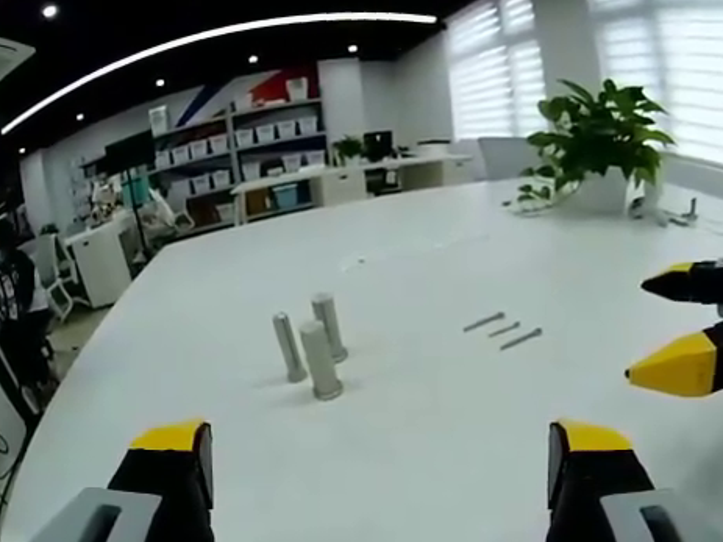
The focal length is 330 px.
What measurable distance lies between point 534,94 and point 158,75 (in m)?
5.419

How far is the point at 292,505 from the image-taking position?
16.3 centimetres

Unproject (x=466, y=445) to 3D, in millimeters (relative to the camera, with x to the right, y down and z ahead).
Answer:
(69, 117, 191)

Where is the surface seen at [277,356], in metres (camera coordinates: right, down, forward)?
(-0.086, 0.087, 0.322)

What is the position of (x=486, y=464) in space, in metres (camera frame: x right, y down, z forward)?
(0.078, 0.122, 0.173)

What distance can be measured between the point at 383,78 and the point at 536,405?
6157 millimetres

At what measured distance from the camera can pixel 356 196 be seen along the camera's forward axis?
2.983 m

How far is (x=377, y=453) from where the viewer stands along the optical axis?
0.197m

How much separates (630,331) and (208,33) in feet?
15.038

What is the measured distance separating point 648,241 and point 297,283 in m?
0.685

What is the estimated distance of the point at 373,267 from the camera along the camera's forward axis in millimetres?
520

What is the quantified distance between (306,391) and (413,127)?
18.563ft

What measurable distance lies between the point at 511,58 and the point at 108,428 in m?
3.963

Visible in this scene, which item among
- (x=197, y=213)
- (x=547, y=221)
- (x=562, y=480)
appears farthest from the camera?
(x=197, y=213)

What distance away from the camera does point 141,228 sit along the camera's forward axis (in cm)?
301.3

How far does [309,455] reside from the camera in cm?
20.2

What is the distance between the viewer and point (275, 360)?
318mm

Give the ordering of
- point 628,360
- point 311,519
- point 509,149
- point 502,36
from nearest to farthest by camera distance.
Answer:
point 311,519 < point 628,360 < point 509,149 < point 502,36

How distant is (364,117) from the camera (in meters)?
5.280

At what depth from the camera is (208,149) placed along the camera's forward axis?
462.4cm

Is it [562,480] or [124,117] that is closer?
[562,480]

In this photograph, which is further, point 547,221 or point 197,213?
point 197,213

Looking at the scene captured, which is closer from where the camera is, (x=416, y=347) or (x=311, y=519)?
(x=311, y=519)
